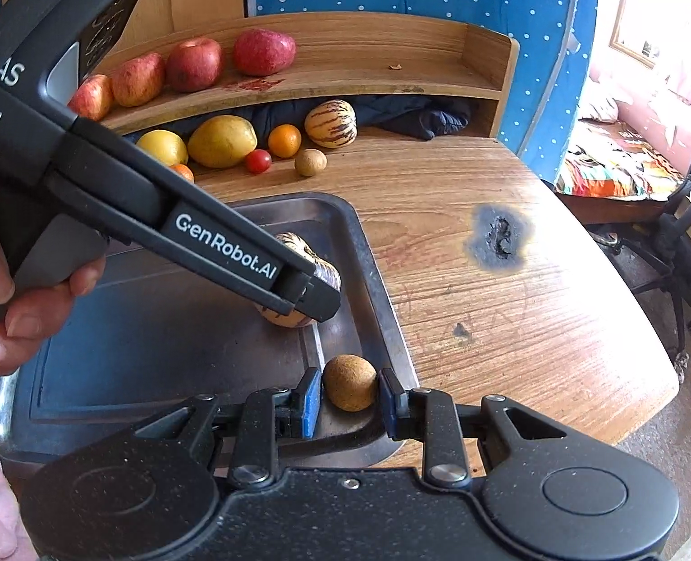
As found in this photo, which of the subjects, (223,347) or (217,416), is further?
(223,347)

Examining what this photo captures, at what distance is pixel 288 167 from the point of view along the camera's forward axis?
0.30m

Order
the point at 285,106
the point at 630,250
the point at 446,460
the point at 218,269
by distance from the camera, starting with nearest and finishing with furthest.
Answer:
the point at 446,460 < the point at 218,269 < the point at 285,106 < the point at 630,250

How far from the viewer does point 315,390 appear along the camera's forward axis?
4.66 inches

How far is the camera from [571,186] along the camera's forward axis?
904 millimetres

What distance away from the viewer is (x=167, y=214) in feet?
0.23

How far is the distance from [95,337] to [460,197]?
0.31m

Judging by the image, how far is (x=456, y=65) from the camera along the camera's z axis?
1.195 ft

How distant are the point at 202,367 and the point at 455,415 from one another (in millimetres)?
148

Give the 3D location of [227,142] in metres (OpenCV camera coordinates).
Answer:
(-0.105, -0.123, 0.272)

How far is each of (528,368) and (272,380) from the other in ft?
0.49

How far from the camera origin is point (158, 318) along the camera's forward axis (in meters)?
0.20

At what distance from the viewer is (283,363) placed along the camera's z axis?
0.18 m

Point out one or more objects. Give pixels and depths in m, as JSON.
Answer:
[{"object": "small brown round fruit", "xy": [350, 381], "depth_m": 0.135}, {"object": "cherry tomato", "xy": [258, 161], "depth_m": 0.289}, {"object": "wooden shelf", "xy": [391, 79], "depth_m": 0.307}]

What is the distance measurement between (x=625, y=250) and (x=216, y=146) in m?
1.82

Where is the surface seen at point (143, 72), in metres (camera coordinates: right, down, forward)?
(-0.208, -0.217, 0.253)

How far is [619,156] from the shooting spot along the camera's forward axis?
1058 mm

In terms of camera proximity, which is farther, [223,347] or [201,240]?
[223,347]
